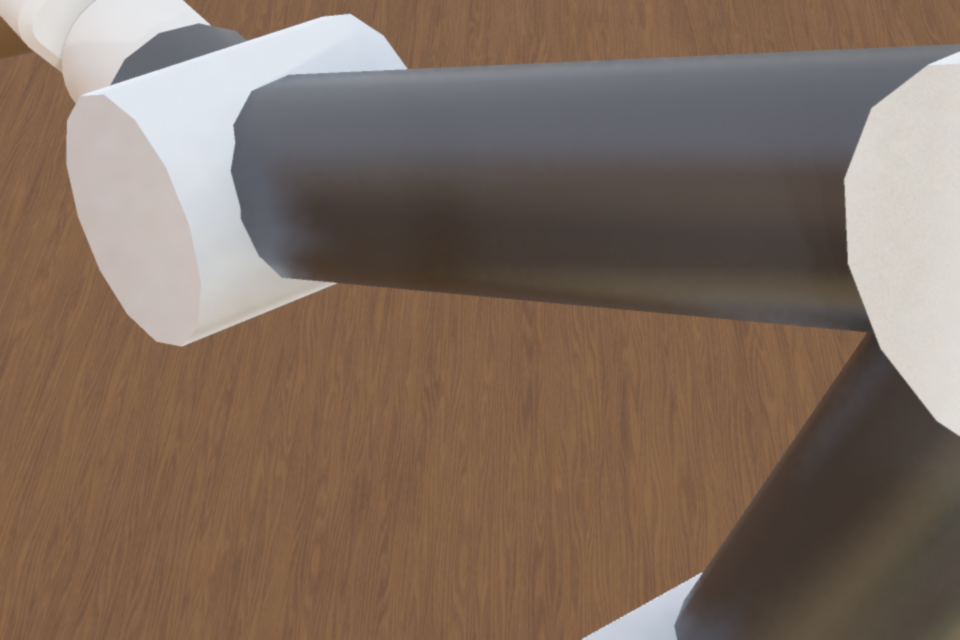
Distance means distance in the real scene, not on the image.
From the spot at pixel (41, 504) to the spot at pixel (203, 29) it is 140.7 cm.
Along the camera's viewing axis, the spot at pixel (203, 29) is 85.1 cm out.
The distance from the camera to the spot at pixel (767, 204) comes out to 55.3 cm.
